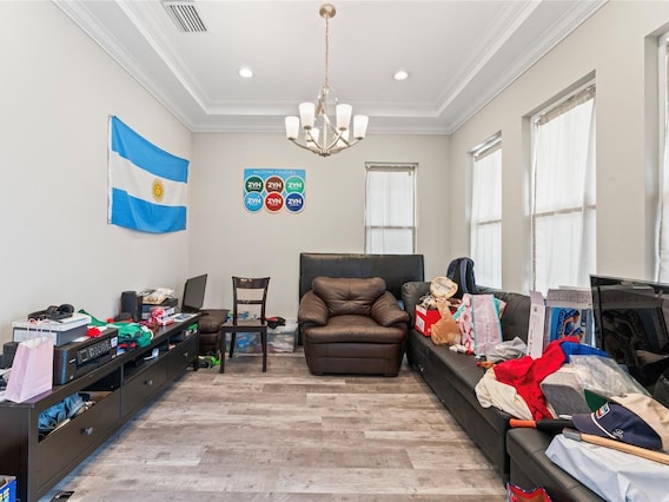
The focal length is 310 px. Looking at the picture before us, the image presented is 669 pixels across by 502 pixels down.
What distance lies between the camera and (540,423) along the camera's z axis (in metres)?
1.46

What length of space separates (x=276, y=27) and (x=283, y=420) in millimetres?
3169

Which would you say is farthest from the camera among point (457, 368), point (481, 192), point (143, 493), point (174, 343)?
point (481, 192)

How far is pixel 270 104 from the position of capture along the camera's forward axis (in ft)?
12.8

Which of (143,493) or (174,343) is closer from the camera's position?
(143,493)

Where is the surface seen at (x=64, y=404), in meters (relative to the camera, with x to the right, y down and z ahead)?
(-1.50, 0.85, 1.65)

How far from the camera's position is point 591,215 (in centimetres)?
229

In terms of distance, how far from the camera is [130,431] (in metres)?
2.14

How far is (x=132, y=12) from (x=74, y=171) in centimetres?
126

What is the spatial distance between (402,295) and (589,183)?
214 cm

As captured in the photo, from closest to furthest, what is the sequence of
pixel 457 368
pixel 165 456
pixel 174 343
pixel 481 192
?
pixel 165 456, pixel 457 368, pixel 174 343, pixel 481 192

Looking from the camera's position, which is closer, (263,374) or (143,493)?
(143,493)

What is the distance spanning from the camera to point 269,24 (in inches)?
99.4

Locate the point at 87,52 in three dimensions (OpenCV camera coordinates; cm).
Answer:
(-189, -152, 229)

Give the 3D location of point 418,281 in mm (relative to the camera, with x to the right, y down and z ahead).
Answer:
(1141, 414, 4267)

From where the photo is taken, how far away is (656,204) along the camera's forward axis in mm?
1816

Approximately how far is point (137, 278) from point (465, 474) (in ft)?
10.3

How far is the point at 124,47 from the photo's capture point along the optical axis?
2577 mm

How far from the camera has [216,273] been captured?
4.36m

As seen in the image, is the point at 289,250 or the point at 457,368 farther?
the point at 289,250

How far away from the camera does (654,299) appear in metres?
1.47

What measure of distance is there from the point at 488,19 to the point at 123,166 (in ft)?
10.9

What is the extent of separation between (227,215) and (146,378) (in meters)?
2.54
